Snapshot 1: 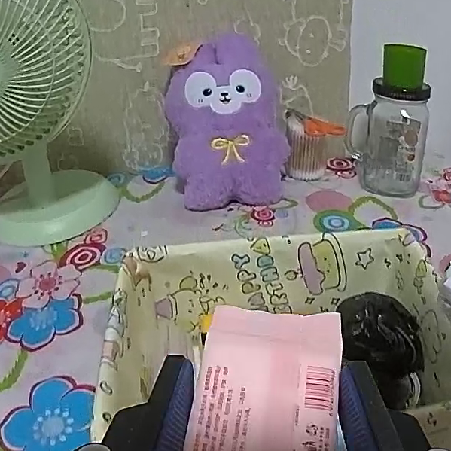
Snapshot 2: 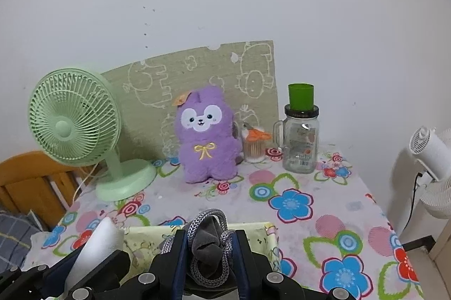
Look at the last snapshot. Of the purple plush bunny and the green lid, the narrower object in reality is the green lid.
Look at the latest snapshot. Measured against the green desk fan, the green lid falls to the right in the image.
